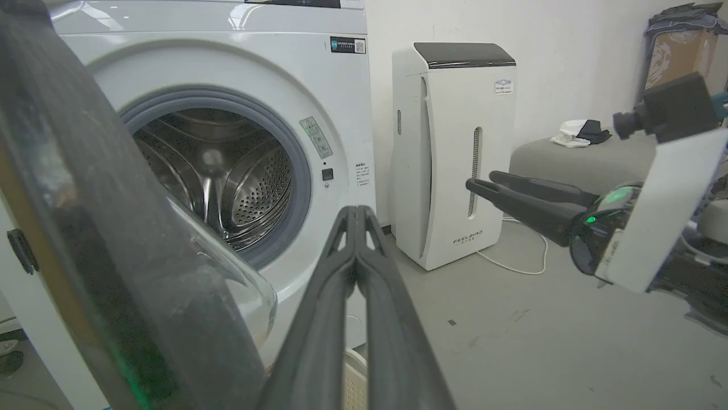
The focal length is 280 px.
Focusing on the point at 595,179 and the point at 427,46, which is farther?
the point at 595,179

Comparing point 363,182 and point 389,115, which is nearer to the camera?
point 363,182

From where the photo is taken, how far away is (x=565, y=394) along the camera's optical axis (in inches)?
22.83

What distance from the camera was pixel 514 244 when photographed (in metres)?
1.142

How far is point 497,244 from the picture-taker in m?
1.158

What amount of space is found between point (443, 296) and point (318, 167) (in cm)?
63.0

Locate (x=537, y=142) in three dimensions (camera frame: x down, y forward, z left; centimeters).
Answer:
(-27.0, 135.1, -87.5)

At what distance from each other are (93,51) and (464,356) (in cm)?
91.6

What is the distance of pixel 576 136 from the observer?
3.967 feet

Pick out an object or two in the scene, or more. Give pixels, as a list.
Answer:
- washing machine door (86, 228)

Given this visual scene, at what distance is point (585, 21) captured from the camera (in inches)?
55.58

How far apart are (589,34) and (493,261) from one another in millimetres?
1428

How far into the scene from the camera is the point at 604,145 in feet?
3.851

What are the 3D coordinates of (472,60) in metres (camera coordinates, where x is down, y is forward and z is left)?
(-0.414, 0.826, -0.340)

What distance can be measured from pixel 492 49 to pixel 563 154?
609 mm

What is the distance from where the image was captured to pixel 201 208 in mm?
790

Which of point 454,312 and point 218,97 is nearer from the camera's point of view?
point 218,97

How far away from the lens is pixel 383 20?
38.33 inches
